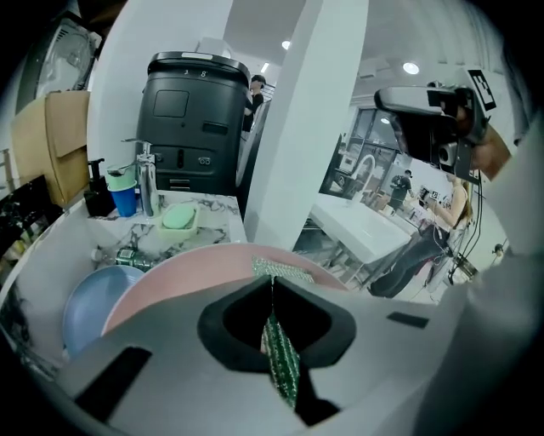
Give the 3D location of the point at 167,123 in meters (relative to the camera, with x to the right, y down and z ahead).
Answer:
(-0.457, -0.409, 0.397)

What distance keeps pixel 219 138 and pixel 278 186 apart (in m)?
0.404

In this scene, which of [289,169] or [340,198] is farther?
[340,198]

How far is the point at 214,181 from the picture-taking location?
2.060 feet

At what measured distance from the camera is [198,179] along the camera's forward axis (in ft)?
1.904

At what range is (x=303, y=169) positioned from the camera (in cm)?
40.3

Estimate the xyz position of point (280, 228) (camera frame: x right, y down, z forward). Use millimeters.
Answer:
(38, 48, 513)

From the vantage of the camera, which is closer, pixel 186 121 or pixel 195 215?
pixel 195 215

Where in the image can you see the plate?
(184, 276)

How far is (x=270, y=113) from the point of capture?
42.9 cm

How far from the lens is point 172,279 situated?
113 mm

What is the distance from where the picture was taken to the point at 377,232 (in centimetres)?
50.6

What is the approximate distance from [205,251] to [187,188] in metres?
0.583

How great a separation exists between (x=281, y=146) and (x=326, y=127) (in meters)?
0.170

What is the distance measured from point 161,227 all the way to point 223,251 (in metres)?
0.181

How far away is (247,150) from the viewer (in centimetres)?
98.8

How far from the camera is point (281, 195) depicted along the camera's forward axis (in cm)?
43.2

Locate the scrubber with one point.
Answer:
(280, 363)

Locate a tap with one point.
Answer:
(146,175)

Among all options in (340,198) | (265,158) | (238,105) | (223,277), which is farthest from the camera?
(340,198)
